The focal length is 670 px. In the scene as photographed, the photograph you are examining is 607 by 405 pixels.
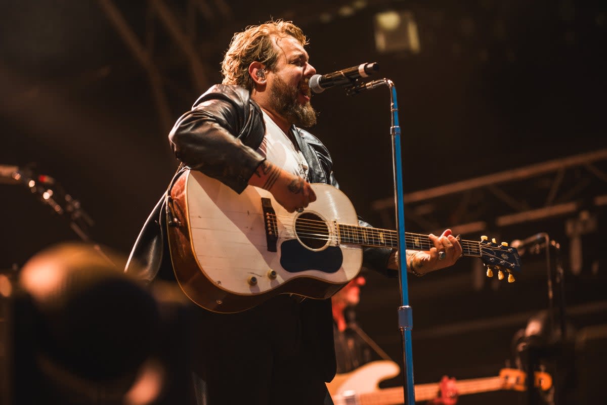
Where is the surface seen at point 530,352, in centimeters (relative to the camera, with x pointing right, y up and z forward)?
(143, -94, 423)

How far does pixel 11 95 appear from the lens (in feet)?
24.2

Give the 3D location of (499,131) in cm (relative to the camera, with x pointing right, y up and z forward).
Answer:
(249, 90, 856)

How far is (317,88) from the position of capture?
10.3 ft

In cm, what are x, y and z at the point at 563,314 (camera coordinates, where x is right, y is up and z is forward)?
(180, -77, 464)

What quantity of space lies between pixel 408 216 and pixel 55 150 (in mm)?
4723

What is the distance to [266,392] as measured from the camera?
276 centimetres

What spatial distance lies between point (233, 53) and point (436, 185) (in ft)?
20.4

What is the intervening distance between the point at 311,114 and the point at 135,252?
1.18 meters

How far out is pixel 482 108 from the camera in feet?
27.6

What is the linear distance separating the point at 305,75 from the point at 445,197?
20.0 ft

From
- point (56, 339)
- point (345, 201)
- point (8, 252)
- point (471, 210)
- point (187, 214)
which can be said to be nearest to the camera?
point (56, 339)

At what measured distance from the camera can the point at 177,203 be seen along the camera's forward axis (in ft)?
8.89

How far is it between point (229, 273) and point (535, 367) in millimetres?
2420

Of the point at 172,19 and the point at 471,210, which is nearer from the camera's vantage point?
the point at 172,19

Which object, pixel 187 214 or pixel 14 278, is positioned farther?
pixel 187 214

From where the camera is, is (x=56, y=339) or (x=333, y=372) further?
(x=333, y=372)

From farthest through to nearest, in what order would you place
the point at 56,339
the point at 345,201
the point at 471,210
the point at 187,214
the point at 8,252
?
1. the point at 471,210
2. the point at 8,252
3. the point at 345,201
4. the point at 187,214
5. the point at 56,339

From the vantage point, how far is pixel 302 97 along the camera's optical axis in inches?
133

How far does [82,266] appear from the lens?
85 centimetres

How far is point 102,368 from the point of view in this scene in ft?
2.86

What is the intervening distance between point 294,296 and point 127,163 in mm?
5640

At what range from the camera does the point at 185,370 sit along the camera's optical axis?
3.13ft
